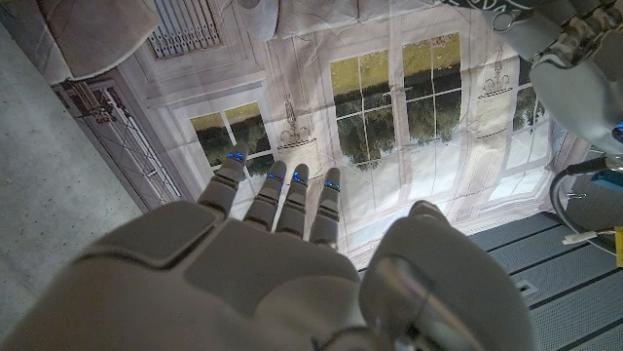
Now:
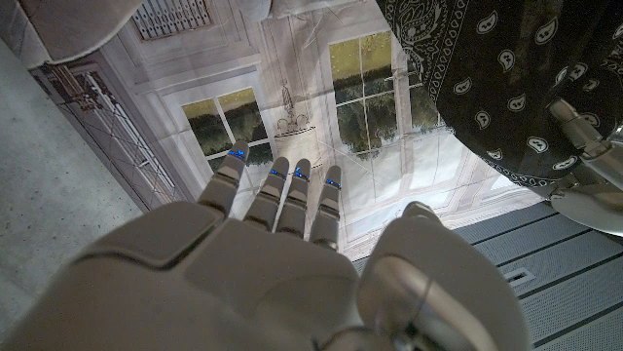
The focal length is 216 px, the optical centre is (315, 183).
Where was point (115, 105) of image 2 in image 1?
[128, 118]
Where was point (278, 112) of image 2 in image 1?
[282, 125]
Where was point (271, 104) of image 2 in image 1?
[274, 117]
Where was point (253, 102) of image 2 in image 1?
[258, 116]
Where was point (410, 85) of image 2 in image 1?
[407, 100]
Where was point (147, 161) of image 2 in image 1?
[155, 171]
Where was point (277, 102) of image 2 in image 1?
[281, 116]
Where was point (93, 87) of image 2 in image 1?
[109, 101]
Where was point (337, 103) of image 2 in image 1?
[337, 117]
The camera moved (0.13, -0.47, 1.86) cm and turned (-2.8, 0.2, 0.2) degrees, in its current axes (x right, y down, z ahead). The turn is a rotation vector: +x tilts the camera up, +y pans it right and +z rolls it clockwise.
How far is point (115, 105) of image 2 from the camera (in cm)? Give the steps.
Same point in image 1: (128, 118)
Lens distortion: small, but non-square pixels can throw off triangulation
Depth ≈ 44.3 cm
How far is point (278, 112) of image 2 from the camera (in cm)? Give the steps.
Same point in image 1: (282, 125)
Lens distortion: small
With the camera's turn undone = (282, 125) rotated by (2.8, -0.2, -0.2) degrees = (281, 114)
Disparity in x = 281 − 278 = 3 px, too small to triangulate
Depth ≈ 53.9 cm
